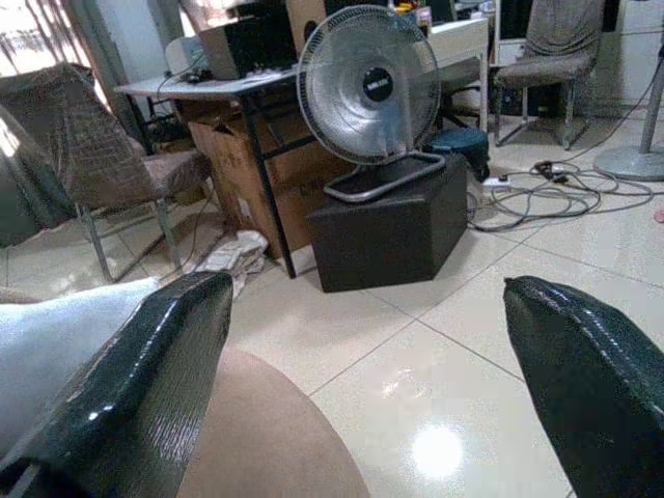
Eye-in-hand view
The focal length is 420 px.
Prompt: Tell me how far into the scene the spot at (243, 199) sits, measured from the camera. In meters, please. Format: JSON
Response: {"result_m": 1.593}

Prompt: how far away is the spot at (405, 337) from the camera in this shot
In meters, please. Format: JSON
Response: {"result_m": 1.131}

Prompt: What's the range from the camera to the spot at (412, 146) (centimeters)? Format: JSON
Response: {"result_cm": 128.0}

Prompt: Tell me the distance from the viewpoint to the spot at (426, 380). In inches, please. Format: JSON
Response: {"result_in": 39.7}

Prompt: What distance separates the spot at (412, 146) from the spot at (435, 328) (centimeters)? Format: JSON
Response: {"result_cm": 54.0}

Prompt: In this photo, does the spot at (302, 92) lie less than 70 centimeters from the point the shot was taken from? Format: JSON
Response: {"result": false}

